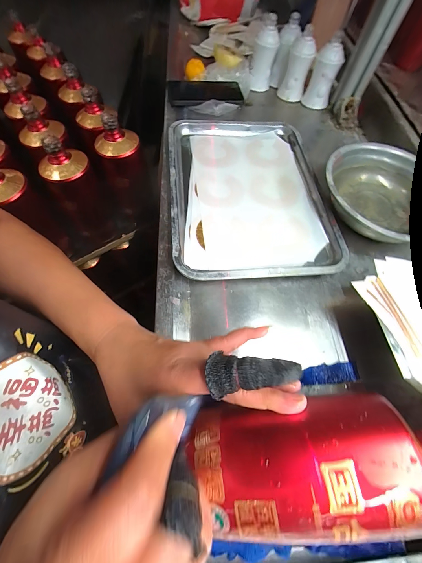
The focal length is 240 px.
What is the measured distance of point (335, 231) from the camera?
1.220 ft

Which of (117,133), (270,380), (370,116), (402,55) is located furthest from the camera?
(402,55)

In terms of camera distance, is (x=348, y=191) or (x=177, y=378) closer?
(x=177, y=378)

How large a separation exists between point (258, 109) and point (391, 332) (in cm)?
56.3

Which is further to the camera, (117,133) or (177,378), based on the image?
(117,133)

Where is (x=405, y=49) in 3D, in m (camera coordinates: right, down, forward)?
(0.520, -0.621, 0.636)

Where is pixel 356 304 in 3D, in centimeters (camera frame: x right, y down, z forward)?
(23.2, 3.7, 37.9)

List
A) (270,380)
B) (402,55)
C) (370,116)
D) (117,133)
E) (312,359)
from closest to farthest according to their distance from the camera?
(270,380) < (312,359) < (117,133) < (370,116) < (402,55)

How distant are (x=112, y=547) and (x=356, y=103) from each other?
2.441ft

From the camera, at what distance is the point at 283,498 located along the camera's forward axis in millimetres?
140

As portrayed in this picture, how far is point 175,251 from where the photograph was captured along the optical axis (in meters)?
0.326

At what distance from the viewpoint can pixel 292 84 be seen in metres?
0.544

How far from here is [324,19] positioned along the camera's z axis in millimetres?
508

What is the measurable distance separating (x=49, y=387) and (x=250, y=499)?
169 mm

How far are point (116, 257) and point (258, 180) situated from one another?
40.4cm

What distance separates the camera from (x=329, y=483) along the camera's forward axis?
13.8 cm

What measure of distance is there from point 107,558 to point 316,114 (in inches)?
29.56

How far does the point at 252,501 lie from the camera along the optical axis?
143 mm

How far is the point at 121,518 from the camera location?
3.78 inches

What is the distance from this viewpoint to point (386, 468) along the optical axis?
0.452ft

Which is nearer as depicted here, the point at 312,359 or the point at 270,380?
the point at 270,380

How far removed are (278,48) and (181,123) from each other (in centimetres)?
29.6

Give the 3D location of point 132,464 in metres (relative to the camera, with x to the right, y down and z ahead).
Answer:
(-0.036, 0.084, 0.109)
